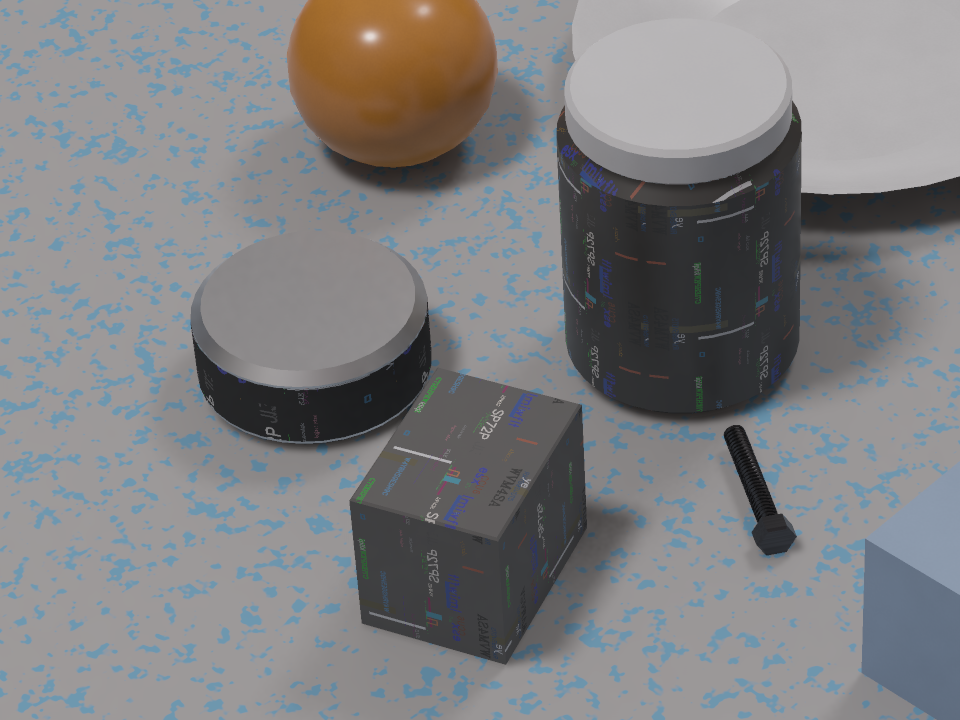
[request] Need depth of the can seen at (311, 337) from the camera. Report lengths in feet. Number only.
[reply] 4.3
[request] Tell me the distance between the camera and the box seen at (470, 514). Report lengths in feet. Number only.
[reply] 3.9
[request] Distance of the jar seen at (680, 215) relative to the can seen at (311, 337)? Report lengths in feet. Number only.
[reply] 0.5
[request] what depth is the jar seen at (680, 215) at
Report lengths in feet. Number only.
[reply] 4.1
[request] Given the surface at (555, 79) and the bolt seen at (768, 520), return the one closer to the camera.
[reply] bolt seen at (768, 520)
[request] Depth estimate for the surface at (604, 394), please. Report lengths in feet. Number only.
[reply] 4.3
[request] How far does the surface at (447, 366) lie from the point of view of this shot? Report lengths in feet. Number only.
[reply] 4.4
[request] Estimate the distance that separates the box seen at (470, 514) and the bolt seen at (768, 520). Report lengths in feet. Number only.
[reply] 0.4
